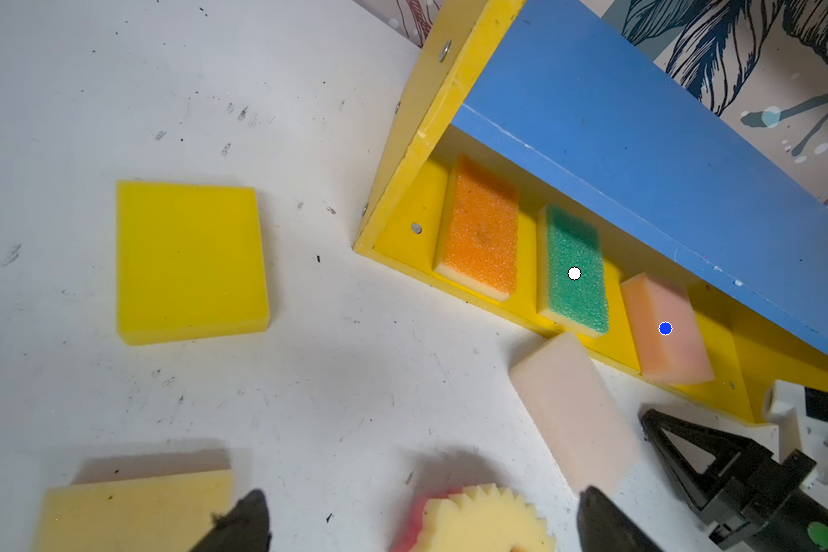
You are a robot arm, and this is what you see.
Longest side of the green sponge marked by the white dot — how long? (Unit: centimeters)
11.8cm
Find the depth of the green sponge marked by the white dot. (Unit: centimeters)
34.3cm
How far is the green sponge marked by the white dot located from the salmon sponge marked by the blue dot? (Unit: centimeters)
11.4cm
